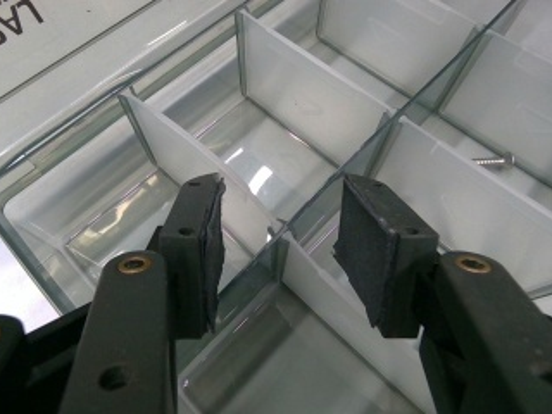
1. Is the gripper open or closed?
The gripper is open, with a gap between its two fingers.
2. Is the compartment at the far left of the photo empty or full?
It is empty.
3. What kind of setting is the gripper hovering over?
It is over a clear plastic organizer split into rectangular compartments.
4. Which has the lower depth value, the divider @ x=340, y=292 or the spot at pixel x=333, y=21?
The divider @ x=340, y=292.
